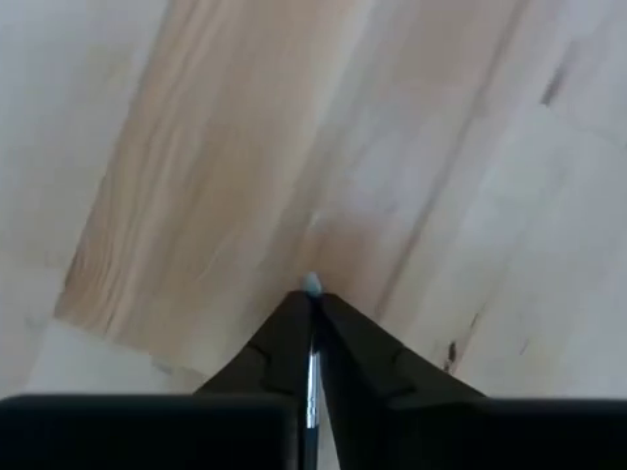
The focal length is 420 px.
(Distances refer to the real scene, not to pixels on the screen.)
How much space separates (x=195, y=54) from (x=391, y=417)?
0.079 meters

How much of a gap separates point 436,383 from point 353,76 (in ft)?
0.215

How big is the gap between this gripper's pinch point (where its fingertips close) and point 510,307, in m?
0.048

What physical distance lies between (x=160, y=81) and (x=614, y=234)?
11.4 centimetres

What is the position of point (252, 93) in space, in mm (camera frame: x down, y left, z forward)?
(-31, 13, 92)

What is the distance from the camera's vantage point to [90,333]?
95mm

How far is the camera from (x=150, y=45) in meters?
0.086

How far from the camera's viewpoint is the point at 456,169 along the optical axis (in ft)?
0.334

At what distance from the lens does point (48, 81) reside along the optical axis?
0.277ft

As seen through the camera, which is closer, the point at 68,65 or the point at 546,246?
the point at 68,65

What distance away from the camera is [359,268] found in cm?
10.2

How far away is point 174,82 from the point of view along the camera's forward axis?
0.089 meters

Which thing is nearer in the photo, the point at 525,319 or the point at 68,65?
the point at 68,65

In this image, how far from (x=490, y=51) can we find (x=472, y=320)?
0.063 meters

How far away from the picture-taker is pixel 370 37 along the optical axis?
0.308 ft

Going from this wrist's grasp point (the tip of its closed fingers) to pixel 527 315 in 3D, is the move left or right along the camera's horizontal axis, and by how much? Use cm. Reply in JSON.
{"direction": "right", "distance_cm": 5.3}

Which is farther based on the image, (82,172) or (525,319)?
(525,319)

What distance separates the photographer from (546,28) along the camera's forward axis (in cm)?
10.0

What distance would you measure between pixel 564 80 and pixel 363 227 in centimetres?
5.7

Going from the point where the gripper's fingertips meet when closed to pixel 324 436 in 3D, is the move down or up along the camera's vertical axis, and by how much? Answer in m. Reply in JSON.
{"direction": "down", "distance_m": 0.032}

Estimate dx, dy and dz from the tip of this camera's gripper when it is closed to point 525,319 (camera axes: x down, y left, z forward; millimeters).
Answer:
(2, -52, 1)

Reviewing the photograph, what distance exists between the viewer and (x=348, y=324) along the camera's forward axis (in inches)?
3.36

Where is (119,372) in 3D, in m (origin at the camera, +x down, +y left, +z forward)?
(0.033, 0.047, 0.098)

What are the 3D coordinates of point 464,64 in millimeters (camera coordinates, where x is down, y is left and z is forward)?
(-38, -34, 98)

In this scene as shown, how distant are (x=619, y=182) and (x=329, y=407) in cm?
8.8
